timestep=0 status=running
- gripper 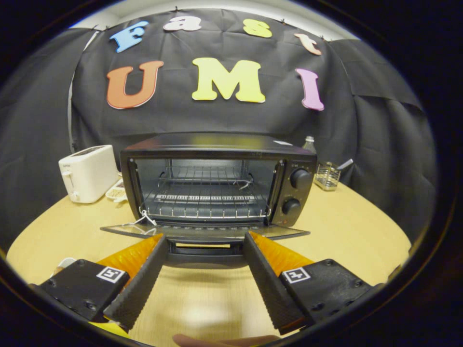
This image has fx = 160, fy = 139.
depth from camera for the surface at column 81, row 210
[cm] 28.1 cm
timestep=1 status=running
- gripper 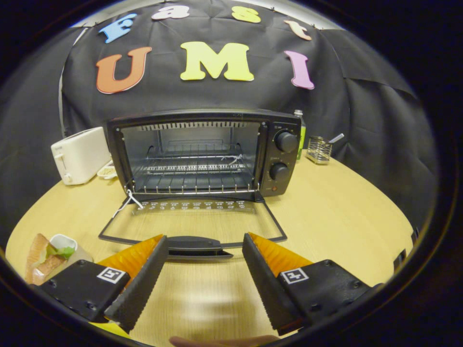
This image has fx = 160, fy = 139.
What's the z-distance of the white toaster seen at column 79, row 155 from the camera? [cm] 27.6 cm
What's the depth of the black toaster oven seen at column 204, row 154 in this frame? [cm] 46.7 cm
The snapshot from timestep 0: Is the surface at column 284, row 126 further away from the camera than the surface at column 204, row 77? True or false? true
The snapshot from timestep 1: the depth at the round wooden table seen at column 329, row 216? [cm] 26.5 cm
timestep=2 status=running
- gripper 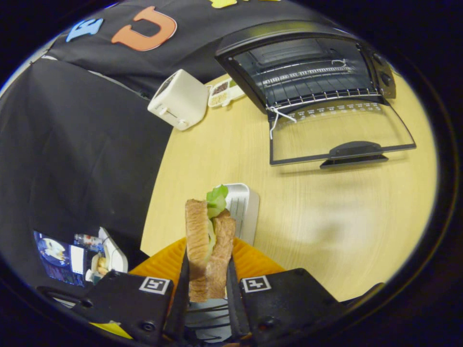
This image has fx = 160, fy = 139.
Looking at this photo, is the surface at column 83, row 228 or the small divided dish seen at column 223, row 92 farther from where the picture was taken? the surface at column 83, row 228
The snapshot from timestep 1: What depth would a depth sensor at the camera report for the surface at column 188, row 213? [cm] 26.6 cm
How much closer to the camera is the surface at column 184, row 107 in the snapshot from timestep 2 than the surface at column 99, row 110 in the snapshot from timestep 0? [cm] 11.4 cm
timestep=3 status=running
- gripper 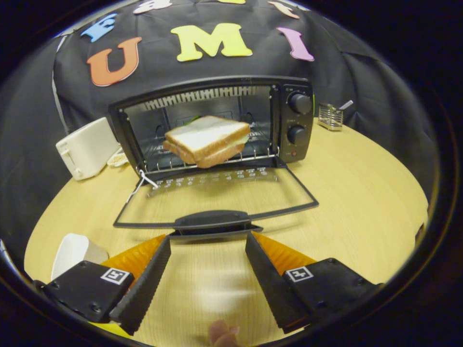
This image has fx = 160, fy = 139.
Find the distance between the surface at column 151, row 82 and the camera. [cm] 49.4 cm
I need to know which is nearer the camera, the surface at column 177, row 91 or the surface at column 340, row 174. the surface at column 177, row 91
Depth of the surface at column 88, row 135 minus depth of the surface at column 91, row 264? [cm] 23.8 cm
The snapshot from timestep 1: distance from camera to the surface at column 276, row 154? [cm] 26.3 cm
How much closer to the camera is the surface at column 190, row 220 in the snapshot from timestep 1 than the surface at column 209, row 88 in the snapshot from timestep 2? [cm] 25.0 cm
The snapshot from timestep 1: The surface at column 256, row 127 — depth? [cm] 25.6 cm
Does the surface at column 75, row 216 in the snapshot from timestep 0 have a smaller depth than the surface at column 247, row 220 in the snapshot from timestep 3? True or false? false
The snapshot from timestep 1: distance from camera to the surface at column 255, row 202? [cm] 30.7 cm
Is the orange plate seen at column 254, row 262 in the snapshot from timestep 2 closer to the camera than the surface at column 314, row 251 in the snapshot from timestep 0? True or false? true
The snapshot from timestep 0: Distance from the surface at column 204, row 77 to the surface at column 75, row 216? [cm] 79.5 cm
